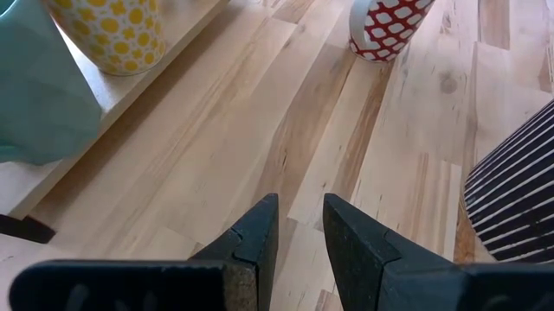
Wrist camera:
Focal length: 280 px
which way to nudge the arm for the teal mug near (50, 111), left or right
[A] left [B] right
Answer:
[A]
side-to-side offset of the yellow-dotted mug near (112, 27) from fingertips
[A] 13.0 centimeters to the left [B] 13.0 centimeters to the right
Answer:
[A]
How far in front of the end effector tip, along its axis, is the teal mug near (50, 111)?
[A] 13.8 centimeters [B] 25.5 centimeters [C] 7.4 centimeters
Answer:
[C]
Figure out if the end effector must move up or down in its own image frame to point at the teal mug near (50, 111).
[A] up [B] down
Answer:
[A]
